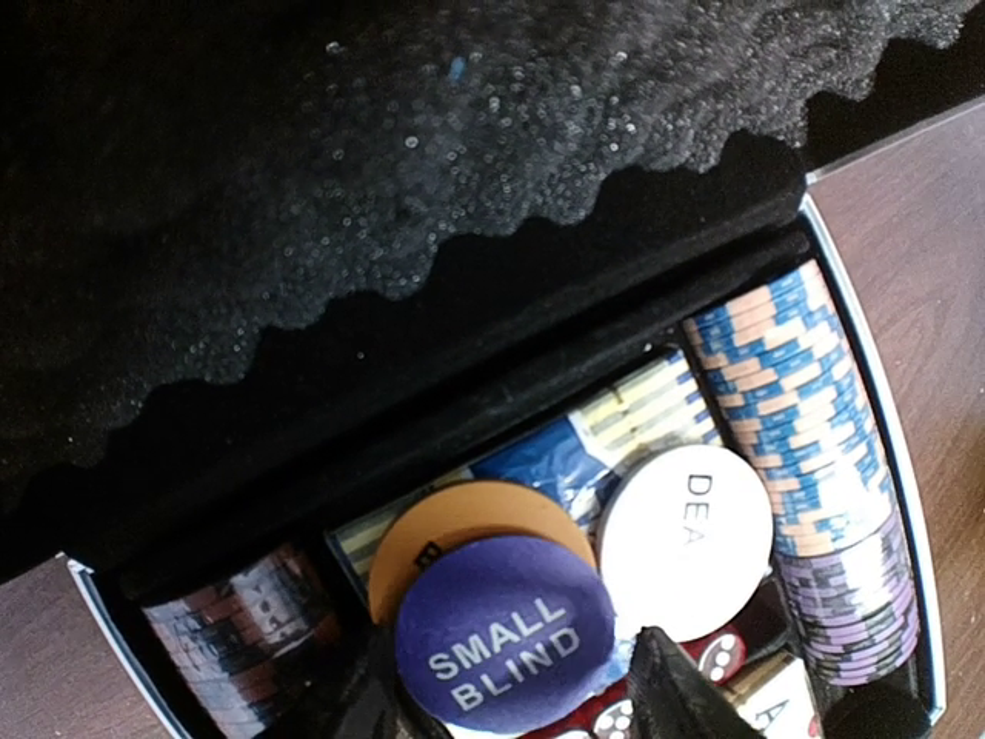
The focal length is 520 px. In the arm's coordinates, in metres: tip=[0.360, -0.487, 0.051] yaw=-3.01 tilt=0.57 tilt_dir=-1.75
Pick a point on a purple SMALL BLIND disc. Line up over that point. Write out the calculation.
Purple SMALL BLIND disc: pixel (507, 648)
Where the gripper would land: (511, 652)
Gap right in the picture ≈ 0.000 m
Gap up in the picture ≈ 0.000 m
Picture right, in the arm's axes = (cos(yaw), sin(yaw)) = (cos(-3.01), sin(-3.01)) = (-0.991, -0.131)
Picture up, in the arm's axes = (-sin(yaw), cos(yaw)) = (0.131, -0.991)
Move = gap right × picture right + gap up × picture up = 0.000 × (-0.991, -0.131) + 0.000 × (0.131, -0.991) = (0.000, 0.000) m
Target = tip + move = (0.360, -0.487) + (0.000, 0.000) = (0.360, -0.487) m
Length of the move = √(0.000² + 0.000²) = 0.000 m
Lined up before moving (within 0.02 m)? 0.000 < 0.02, so yes
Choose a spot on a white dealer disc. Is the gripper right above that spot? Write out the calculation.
White dealer disc: pixel (685, 539)
Where the gripper would land: (511, 652)
Gap right in the picture ≈ 0.043 m
Gap up in the picture ≈ 0.020 m
Picture right, in the arm's axes = (cos(yaw), sin(yaw)) = (cos(-3.01), sin(-3.01)) = (-0.991, -0.131)
Picture up, in the arm's axes = (-sin(yaw), cos(yaw)) = (0.131, -0.991)
Move = gap right × picture right + gap up × picture up = 0.043 × (-0.991, -0.131) + 0.020 × (0.131, -0.991) = (-0.040, -0.025) m
Target = tip + move = (0.360, -0.487) + (-0.040, -0.025) = (0.320, -0.512) m
Length of the move = √((-0.040)² + (-0.025)²) = 0.047 m
Lined up (within 0.02 m)? 0.047 ≥ 0.02, so no
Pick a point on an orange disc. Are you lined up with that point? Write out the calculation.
Orange disc: pixel (464, 531)
Where the gripper would land: (511, 652)
Gap right in the picture ≈ -0.008 m
Gap up in the picture ≈ 0.024 m
Picture right, in the arm's axes = (cos(yaw), sin(yaw)) = (cos(-3.01), sin(-3.01)) = (-0.991, -0.131)
Picture up, in the arm's axes = (-sin(yaw), cos(yaw)) = (0.131, -0.991)
Move = gap right × picture right + gap up × picture up = -0.008 × (-0.991, -0.131) + 0.024 × (0.131, -0.991) = (0.011, -0.023) m
Target = tip + move = (0.360, -0.487) + (0.011, -0.023) = (0.371, -0.510) m
Length of the move = √(0.011² + (-0.023)²) = 0.025 m
Lined up (within 0.02 m)? 0.025 ≥ 0.02, so no
